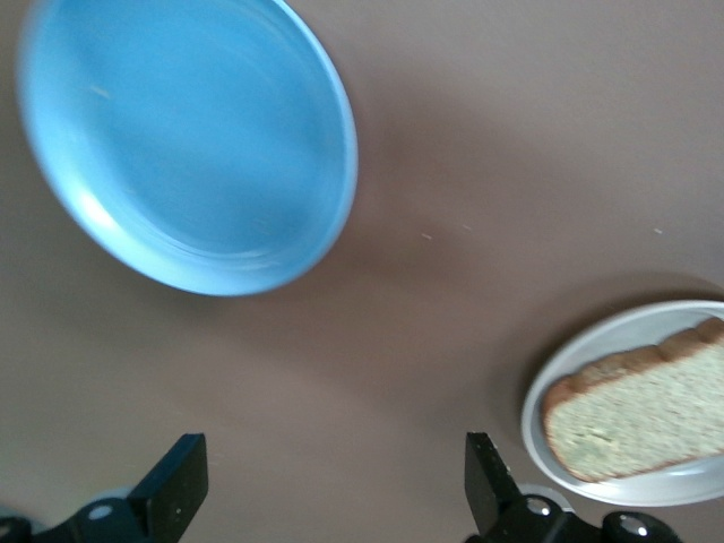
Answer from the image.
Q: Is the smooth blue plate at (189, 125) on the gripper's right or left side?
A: left
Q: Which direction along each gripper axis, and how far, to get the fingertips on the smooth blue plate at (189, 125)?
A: left 100 millimetres, up 147 millimetres, forward 121 millimetres
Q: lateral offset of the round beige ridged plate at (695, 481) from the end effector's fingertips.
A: right 275 millimetres
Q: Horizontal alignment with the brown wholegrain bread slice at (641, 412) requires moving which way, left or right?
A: right
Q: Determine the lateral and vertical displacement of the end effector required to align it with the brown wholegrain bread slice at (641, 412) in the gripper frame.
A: right 206 millimetres, down 46 millimetres
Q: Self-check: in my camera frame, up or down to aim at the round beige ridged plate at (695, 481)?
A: down
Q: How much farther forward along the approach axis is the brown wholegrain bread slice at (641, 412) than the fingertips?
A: 140 millimetres
